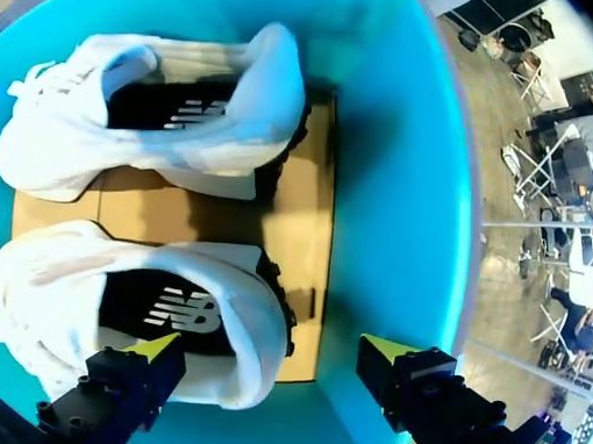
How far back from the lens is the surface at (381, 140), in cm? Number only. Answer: 14.4
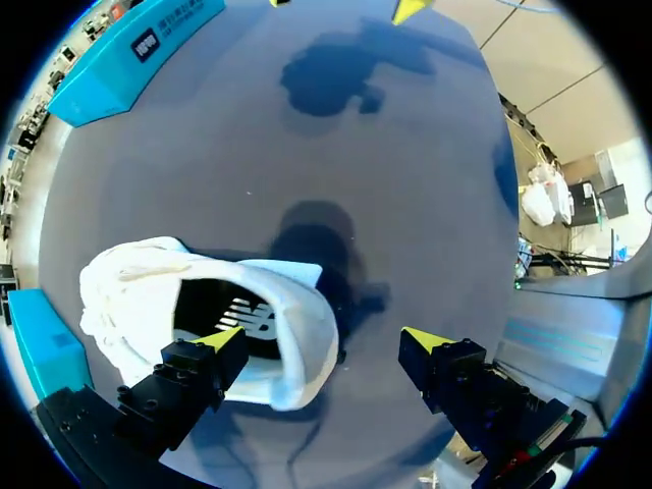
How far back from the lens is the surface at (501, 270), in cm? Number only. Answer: 21.6
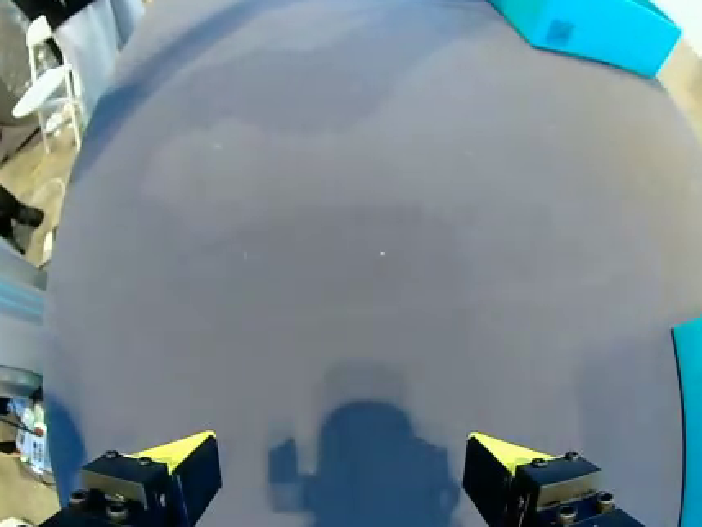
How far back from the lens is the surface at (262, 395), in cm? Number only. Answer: 23.0
